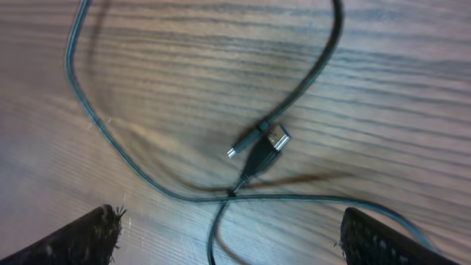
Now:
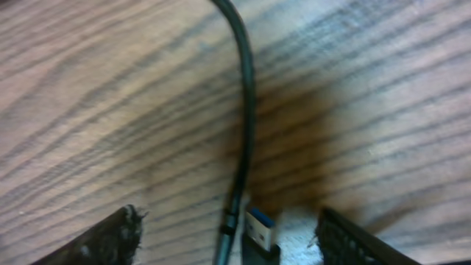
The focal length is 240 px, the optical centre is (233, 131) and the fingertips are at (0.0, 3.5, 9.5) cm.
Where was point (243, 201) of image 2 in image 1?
[276, 120]
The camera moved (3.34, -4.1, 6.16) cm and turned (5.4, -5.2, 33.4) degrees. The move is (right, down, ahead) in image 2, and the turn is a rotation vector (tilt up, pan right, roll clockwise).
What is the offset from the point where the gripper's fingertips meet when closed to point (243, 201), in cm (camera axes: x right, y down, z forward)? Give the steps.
In image 1: (276, 120)
Lens distortion: small
With the camera's turn undone = (276, 120) rotated by (-5.4, 5.2, -33.4) degrees = (290, 113)
Disparity in y = 113 - 201 = -88 px
Pixels from centre = 113 - 131 = -18 px
Depth = (focal length · move down - pixels from centre · move ahead) / disparity = (240 · (-4.1) - (-18) · 6.16) / (-88) = (-984 - (-110.88)) / (-88) = -873.12 / (-88) = 9.9 cm
Right of the camera = (x - centre x) · depth / focal length = (243 - 233) · 9.9 / 240 = 0.4 cm
Down from the camera = (y - centre y) · depth / focal length = (201 - 131) · 9.9 / 240 = 2.9 cm
Offset = (right, down, depth) - fingertips = (0.4, 2.9, 9.9) - (0.0, 3.5, 9.5) = (0.4, -0.6, 0.4) cm
Between the fingers? maybe
